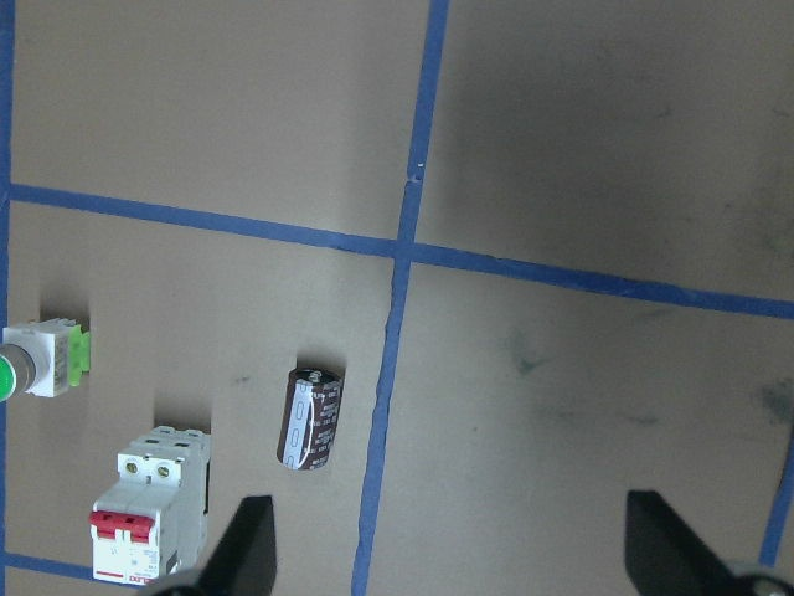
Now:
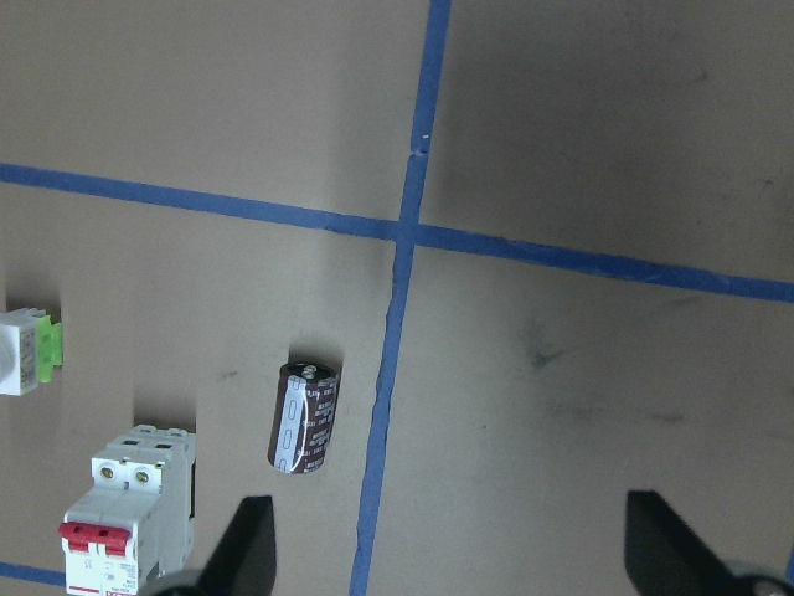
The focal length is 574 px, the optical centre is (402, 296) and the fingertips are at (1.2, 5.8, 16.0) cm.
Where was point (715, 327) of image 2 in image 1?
[683, 336]
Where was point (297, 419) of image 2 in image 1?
[304, 419]
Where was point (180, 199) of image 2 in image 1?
[201, 220]
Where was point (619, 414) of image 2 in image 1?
[599, 416]
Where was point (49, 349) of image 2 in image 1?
[78, 356]
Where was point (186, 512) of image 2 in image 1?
[201, 507]
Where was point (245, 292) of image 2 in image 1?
[257, 304]
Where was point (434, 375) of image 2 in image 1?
[429, 380]
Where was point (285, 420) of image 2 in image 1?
[293, 420]
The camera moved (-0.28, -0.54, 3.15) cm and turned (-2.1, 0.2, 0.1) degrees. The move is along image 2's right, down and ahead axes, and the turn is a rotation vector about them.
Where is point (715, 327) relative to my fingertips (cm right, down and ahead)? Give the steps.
In image 1: (683, 336)
Lens distortion: small
Without the rotation = (683, 336) rotated by (2.1, -0.2, -0.1) degrees = (680, 314)
Shift in x = 680 − 715 = -35 px
Pixels from centre = 680 − 402 = 278 px
Depth = (focal length × move right − pixels from centre × move ahead) / shift = (574 × (-0.28) − 278 × 3.15) / (-35) = (-160.72 − 875.7) / (-35) = -1036.42 / (-35) = 29.6 cm
Right of the camera = (x − centre x) × depth / focal length = (715 − 402) × 29.6 / 574 = 16.1 cm
Down from the camera = (y − centre y) × depth / focal length = (327 − 296) × 29.6 / 574 = 1.6 cm
Offset = (right, down, depth) − fingertips = (16.1, 1.6, 29.6) − (1.2, 5.8, 16.0) = (14.9, -4.2, 13.6) cm
Is that point where the fingertips would close? no
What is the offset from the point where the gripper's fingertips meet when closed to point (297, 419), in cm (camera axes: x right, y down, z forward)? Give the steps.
In image 1: (304, 419)
Lens distortion: small
Without the rotation = (304, 419) rotated by (2.1, -0.2, -0.1) degrees = (303, 397)
Shift in y = 397 − 419 = -22 px
Pixels from centre = 397 − 296 = 101 px
Depth = (focal length × move down − pixels from centre × move ahead) / shift = (574 × (-0.54) − 101 × 3.15) / (-22) = (-309.96 − 318.15) / (-22) = -628.11 / (-22) = 28.6 cm
Right of the camera = (x − centre x) × depth / focal length = (297 − 402) × 28.6 / 574 = -5.2 cm
Down from the camera = (y − centre y) × depth / focal length = (419 − 296) × 28.6 / 574 = 6.1 cm
Offset = (right, down, depth) − fingertips = (-5.2, 6.1, 28.6) − (1.2, 5.8, 16.0) = (-6.4, 0.3, 12.6) cm
Is that point where the fingertips would close? no
